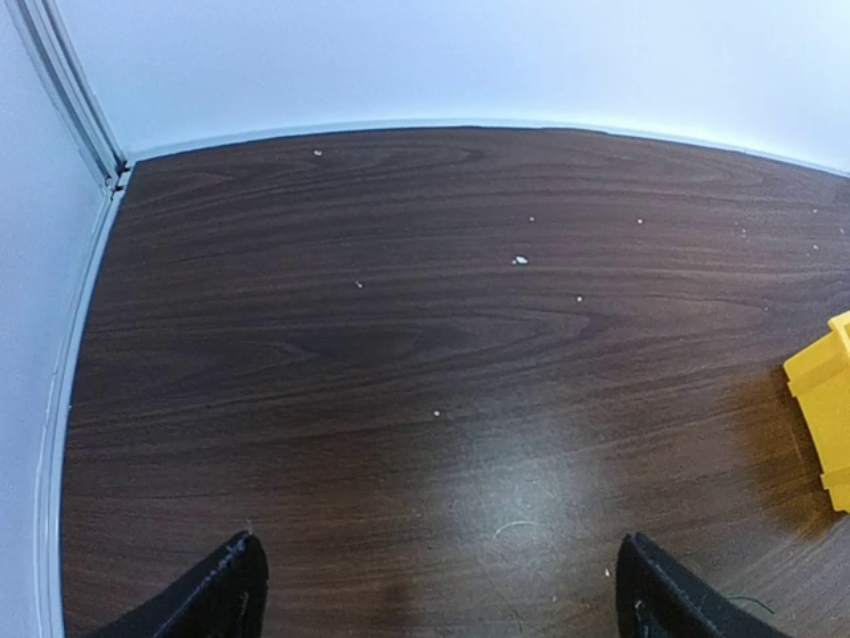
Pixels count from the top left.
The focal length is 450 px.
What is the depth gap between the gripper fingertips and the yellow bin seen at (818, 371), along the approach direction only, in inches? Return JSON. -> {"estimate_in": 7.0}
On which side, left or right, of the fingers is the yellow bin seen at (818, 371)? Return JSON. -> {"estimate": "right"}
